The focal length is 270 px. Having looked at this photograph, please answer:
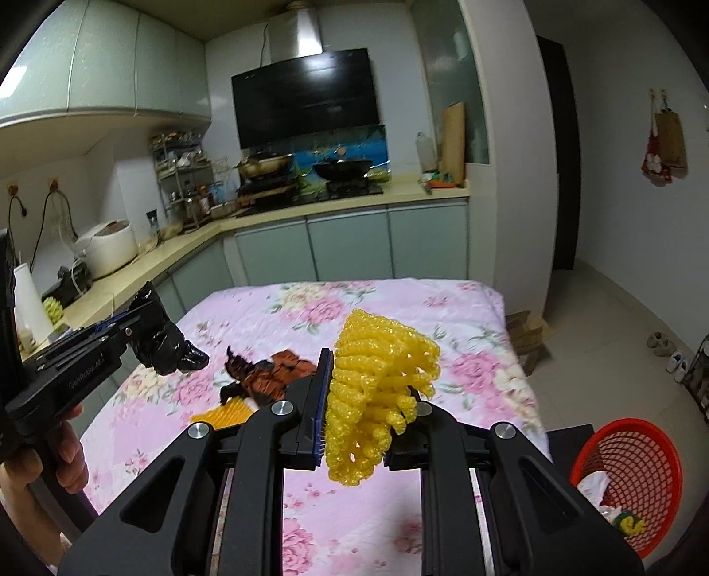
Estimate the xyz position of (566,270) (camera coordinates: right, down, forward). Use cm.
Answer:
(185.3, -17.4, 183.0)

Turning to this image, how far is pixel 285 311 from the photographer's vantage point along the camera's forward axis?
52.1 cm

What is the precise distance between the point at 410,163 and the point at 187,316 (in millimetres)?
1523

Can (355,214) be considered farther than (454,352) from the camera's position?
Yes

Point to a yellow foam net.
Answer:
(376,389)

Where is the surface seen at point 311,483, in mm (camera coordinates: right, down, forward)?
(-41, 192, 220)

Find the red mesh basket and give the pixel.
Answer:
[642,461]

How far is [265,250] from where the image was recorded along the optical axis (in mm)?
1249

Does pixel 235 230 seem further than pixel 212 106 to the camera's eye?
No

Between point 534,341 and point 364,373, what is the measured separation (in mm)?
1181

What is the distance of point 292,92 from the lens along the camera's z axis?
49.38 inches

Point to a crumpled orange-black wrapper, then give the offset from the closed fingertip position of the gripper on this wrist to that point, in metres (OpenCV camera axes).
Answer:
[270,374], offset (-0.100, 0.064, 0.180)

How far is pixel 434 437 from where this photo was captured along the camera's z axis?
0.066 m

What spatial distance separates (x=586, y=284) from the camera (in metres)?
1.592

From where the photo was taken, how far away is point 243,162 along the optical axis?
48.83 inches

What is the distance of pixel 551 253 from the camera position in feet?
3.088

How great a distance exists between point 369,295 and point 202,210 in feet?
4.207

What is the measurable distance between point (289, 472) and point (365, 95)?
168.6cm

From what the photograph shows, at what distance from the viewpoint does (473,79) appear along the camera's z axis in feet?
2.425

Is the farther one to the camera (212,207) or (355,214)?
(212,207)
